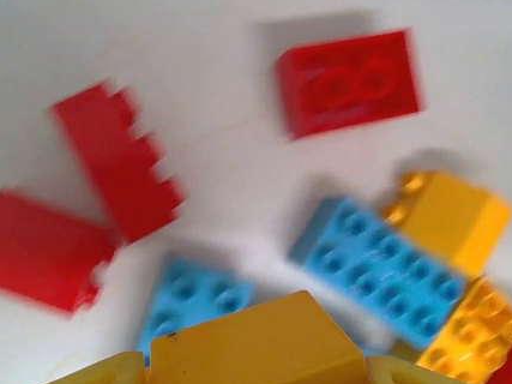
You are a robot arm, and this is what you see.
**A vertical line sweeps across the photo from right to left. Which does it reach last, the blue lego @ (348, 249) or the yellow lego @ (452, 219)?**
the blue lego

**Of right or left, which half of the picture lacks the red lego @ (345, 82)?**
left

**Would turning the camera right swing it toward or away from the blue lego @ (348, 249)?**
toward

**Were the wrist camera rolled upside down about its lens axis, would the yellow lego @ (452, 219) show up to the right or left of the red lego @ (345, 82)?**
left

